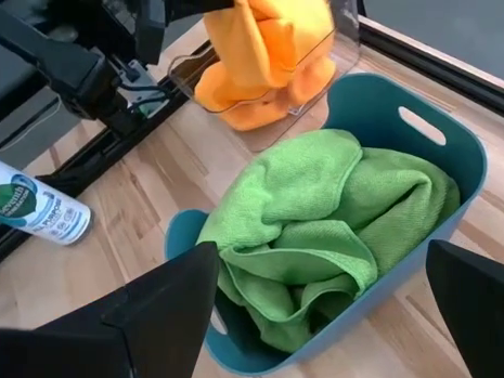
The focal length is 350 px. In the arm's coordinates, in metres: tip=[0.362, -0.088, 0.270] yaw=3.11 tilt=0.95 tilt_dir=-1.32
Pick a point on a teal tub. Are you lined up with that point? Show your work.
Teal tub: pixel (450, 141)
Spot straight below the gripper: (410, 355)
Offset right in the picture ≈ 0.070 m
Offset up in the picture ≈ 0.160 m
Picture right, in the arm's axes = (cos(yaw), sin(yaw)) = (cos(3.11), sin(3.11)) = (-1.000, 0.032)
Picture up, in the arm's axes = (-sin(yaw), cos(yaw)) = (-0.032, -1.000)
Move = offset right × picture right + offset up × picture up = 0.070 × (-1.000, 0.032) + 0.160 × (-0.032, -1.000) = (-0.075, -0.158) m
Target = tip + move = (0.362, -0.088) + (-0.075, -0.158) = (0.287, -0.246) m
Length of the move = √((-0.075)² + (-0.158)²) = 0.175 m
Lined up (within 0.02 m)? 0.175 ≥ 0.02, so no
